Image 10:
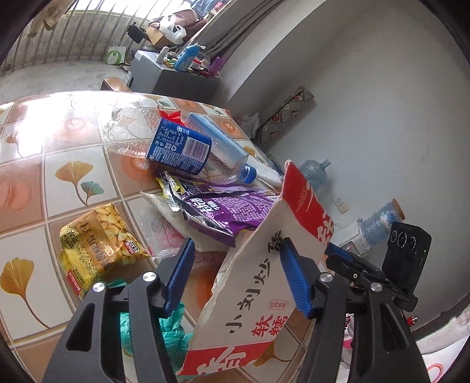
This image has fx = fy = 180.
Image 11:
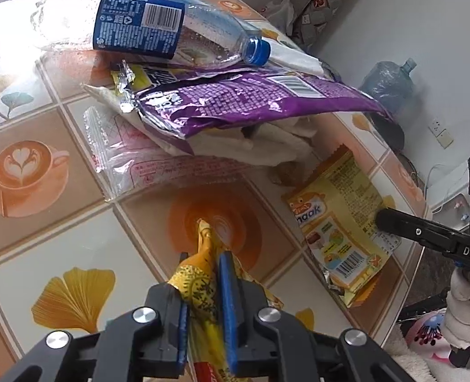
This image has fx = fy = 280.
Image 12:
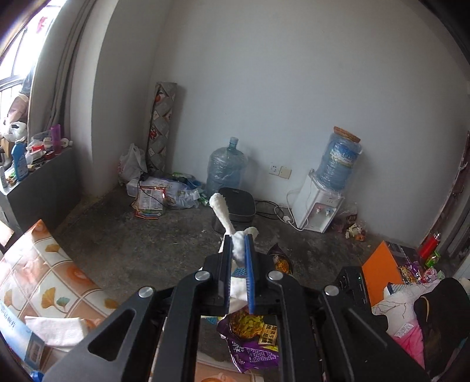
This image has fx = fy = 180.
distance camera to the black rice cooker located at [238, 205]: 101.0 centimeters
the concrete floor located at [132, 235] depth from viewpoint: 85.2 centimeters
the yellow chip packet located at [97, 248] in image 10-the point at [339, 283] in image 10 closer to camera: The point at [339, 283] in image 10
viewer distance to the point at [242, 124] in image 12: 122.2 centimeters
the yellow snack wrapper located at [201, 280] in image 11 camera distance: 10.1 centimeters
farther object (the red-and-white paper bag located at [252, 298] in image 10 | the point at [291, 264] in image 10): The red-and-white paper bag located at [252, 298] in image 10
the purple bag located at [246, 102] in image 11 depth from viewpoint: 14.8 centimeters
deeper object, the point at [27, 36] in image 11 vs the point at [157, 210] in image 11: The point at [27, 36] in image 11
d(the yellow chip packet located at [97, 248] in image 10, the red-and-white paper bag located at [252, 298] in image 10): 13.6 centimeters
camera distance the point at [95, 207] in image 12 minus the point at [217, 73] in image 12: -13.9 centimeters
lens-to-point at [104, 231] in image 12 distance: 79.8 centimeters
